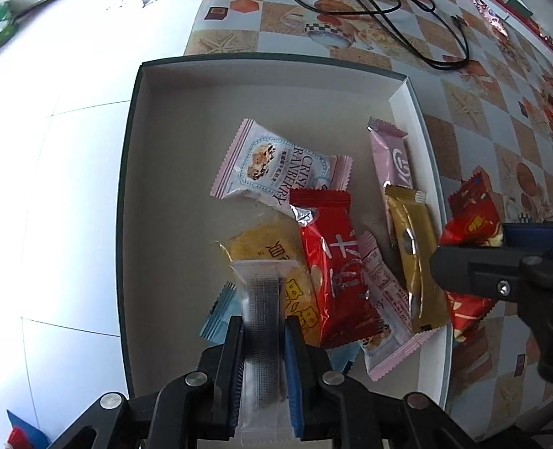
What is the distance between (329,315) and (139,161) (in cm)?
15.0

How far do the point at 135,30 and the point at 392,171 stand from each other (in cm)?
128.6

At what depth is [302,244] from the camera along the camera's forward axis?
0.534 feet

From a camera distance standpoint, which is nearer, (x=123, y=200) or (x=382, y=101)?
(x=123, y=200)

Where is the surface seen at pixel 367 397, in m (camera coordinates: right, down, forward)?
(0.026, 0.047, 0.065)

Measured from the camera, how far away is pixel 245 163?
17.3 cm

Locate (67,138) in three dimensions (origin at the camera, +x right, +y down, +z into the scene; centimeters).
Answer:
(-73.4, -33.4, 76.6)

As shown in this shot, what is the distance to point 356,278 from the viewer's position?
141mm

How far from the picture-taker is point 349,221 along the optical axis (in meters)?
0.16

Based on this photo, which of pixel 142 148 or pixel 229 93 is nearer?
pixel 142 148

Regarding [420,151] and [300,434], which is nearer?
[300,434]

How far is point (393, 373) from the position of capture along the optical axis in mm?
174

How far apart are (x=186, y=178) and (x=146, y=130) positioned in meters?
0.05

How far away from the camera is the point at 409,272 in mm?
157

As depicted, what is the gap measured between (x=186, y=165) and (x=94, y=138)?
850 millimetres

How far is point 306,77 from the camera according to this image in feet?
0.65

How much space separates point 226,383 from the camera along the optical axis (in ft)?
0.24
